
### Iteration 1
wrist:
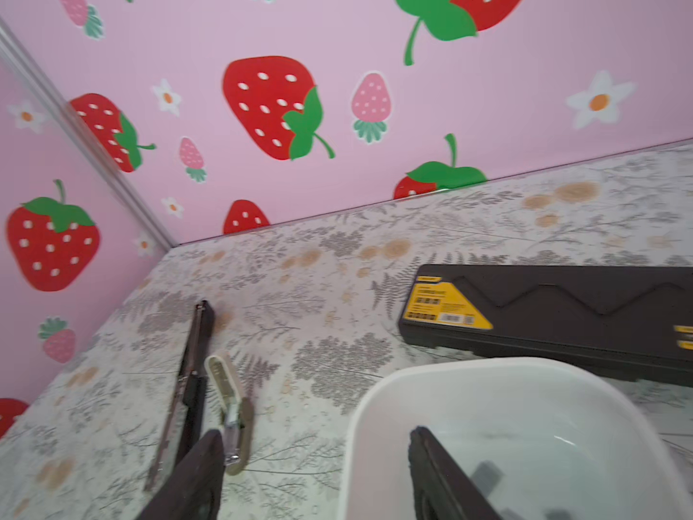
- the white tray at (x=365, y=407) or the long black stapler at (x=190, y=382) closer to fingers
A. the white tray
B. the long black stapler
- A

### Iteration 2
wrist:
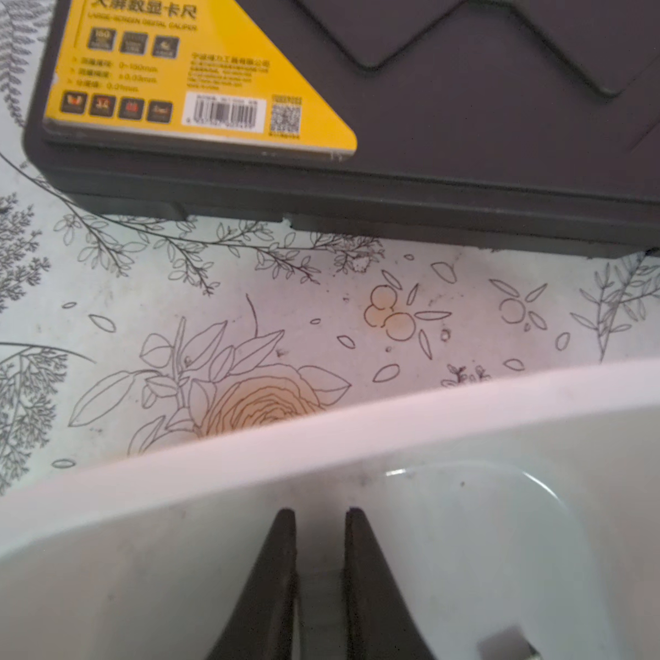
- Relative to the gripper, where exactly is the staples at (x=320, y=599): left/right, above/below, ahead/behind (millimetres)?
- 1 mm right / 11 mm down / 9 mm back

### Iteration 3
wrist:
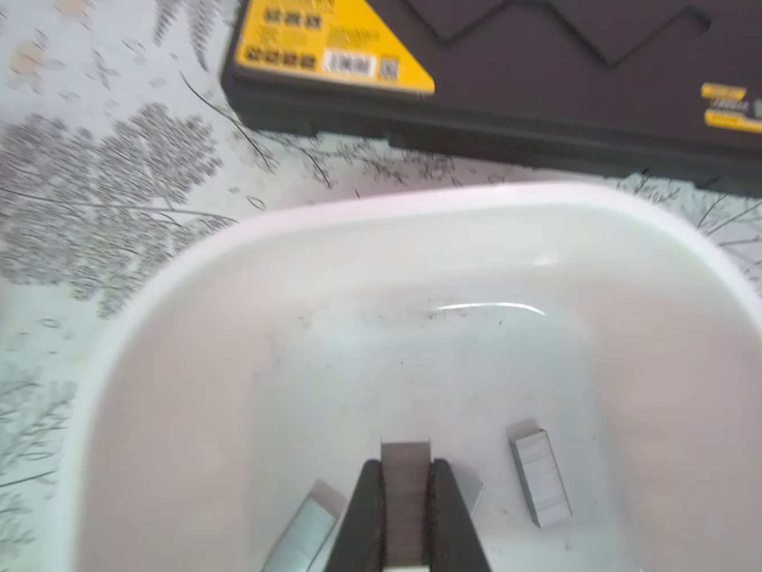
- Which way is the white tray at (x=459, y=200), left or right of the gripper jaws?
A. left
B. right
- B

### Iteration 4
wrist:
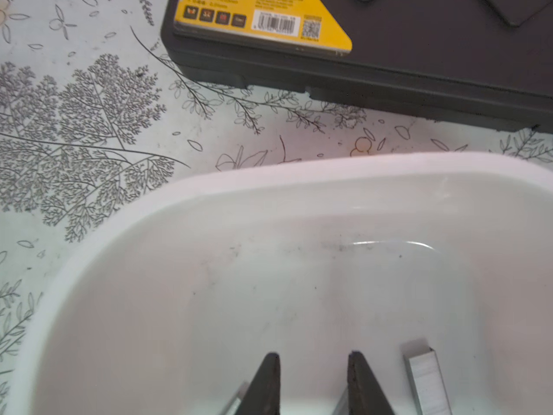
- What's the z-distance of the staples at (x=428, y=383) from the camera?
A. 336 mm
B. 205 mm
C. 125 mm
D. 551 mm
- C

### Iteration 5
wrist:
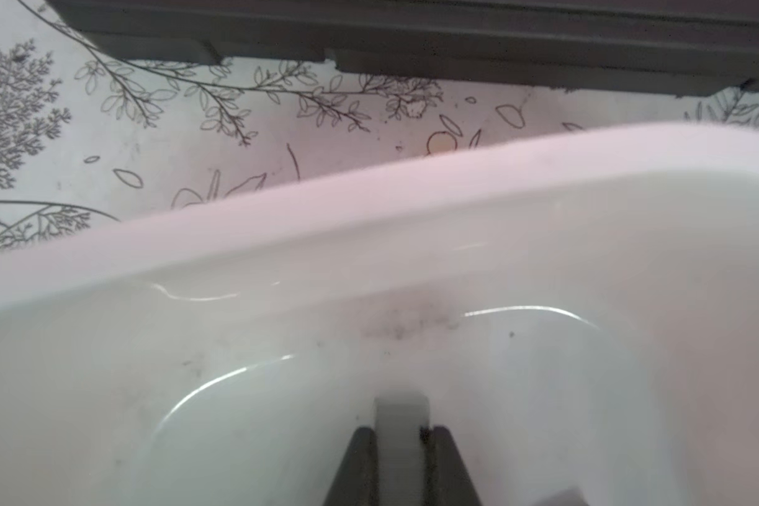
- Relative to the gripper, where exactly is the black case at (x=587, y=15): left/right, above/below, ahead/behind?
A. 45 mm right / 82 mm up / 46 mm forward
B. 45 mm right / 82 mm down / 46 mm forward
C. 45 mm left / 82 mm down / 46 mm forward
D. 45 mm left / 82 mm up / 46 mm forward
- A
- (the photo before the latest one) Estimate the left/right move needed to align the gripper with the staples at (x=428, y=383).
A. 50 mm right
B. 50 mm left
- A
